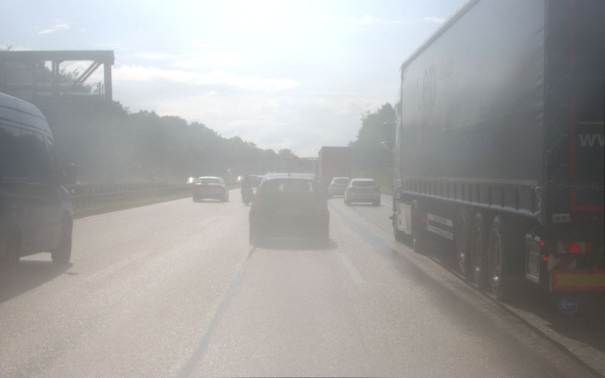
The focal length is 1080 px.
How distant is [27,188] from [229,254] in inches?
265

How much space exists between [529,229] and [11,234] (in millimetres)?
6669

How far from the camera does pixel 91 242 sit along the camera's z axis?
24.3m

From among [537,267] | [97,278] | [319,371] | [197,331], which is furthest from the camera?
[97,278]

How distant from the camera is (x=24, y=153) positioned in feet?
48.2

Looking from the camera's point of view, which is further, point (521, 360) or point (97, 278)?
point (97, 278)

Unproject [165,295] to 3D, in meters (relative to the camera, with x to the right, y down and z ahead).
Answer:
(-1.76, 1.43, 14.02)

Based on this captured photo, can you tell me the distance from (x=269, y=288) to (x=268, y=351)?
5427 mm

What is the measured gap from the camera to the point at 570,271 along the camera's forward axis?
1017cm

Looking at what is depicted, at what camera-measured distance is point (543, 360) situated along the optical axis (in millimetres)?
9373

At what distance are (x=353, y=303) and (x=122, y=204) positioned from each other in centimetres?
3368

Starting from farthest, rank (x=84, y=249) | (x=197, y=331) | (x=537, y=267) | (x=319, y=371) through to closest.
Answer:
1. (x=84, y=249)
2. (x=537, y=267)
3. (x=197, y=331)
4. (x=319, y=371)

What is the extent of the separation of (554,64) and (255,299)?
5359 millimetres

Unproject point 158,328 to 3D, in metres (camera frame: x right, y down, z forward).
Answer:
(-1.44, 1.44, 10.92)

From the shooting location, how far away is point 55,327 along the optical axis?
10954mm

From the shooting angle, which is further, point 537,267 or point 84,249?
point 84,249

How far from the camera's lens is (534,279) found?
1025 cm

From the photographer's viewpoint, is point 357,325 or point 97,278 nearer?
point 357,325

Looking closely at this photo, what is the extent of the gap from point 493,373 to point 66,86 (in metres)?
49.6

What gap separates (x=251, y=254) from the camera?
20920 mm

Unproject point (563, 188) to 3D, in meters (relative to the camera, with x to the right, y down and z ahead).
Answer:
(2.44, 0.03, 9.98)

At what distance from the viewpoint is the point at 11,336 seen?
10422 mm

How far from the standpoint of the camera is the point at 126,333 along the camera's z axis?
1033 centimetres
